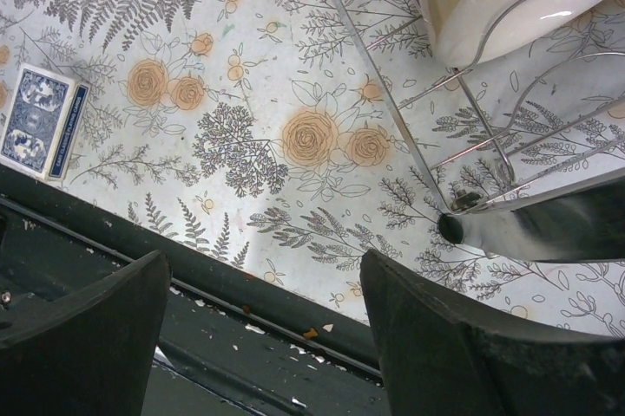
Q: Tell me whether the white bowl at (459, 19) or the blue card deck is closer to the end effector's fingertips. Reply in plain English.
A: I'd say the white bowl.
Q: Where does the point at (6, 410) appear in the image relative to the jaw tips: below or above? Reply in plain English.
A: The point at (6, 410) appears below the jaw tips in the image.
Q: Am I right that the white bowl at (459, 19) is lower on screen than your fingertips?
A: No.
